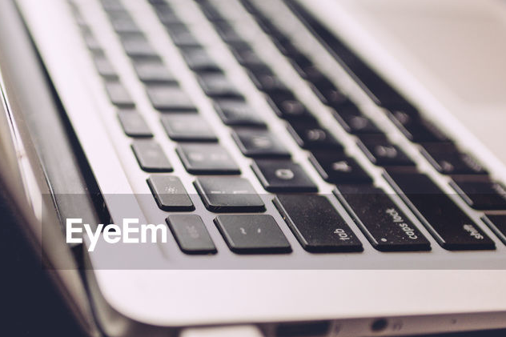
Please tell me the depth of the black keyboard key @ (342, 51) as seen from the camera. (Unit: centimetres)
27.5 cm.
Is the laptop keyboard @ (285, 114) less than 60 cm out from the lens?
Yes.
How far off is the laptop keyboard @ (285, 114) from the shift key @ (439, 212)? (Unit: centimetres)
5.7 cm.
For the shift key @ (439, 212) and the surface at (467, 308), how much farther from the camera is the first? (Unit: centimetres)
2.7 cm.
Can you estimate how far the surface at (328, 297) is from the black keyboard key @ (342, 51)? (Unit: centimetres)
14.0 cm.
